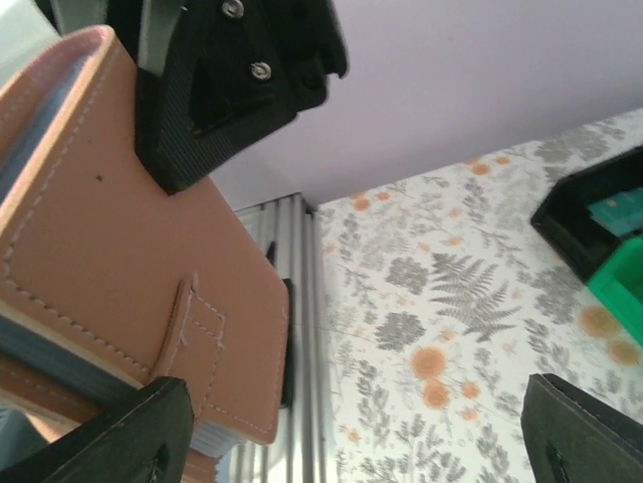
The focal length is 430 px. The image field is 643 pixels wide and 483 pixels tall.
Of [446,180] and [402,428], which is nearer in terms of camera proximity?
[402,428]

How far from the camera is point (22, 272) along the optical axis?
6.5 cm

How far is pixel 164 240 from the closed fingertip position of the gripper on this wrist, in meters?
0.06

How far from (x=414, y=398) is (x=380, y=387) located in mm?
43

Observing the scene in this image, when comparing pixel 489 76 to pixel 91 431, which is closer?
pixel 91 431

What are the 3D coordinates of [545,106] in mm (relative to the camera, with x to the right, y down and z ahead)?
(376, -227, 697)

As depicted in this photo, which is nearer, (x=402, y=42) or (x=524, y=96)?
(x=402, y=42)

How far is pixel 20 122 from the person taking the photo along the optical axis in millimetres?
86

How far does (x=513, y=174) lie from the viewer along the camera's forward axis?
65.6 centimetres

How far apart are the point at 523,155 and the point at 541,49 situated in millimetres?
159

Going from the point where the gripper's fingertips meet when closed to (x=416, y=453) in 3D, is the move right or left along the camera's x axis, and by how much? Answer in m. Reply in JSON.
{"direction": "right", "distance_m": 0.089}

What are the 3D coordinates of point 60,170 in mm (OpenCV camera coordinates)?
(-44, -12, 76)

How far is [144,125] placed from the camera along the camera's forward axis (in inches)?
4.11

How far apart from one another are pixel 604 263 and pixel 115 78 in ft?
1.62

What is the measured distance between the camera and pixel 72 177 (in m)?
0.08

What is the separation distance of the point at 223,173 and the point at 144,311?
71.0 cm

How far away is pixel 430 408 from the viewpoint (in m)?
0.46

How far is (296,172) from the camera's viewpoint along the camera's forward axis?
775mm

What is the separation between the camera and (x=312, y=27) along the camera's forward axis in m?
0.16

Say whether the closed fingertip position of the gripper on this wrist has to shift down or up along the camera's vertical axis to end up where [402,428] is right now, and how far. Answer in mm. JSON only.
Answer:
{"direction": "down", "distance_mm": 166}

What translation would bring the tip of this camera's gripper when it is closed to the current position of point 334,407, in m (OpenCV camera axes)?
(0.007, 0.159, 0.408)

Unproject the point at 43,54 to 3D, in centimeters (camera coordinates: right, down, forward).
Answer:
(-6.0, -4.1, 9.8)

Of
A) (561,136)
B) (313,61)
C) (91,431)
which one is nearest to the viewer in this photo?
(91,431)

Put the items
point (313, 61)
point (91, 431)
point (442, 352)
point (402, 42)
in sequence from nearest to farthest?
point (91, 431) → point (313, 61) → point (442, 352) → point (402, 42)

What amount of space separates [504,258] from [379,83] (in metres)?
0.33

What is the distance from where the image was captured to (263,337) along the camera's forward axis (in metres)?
0.14
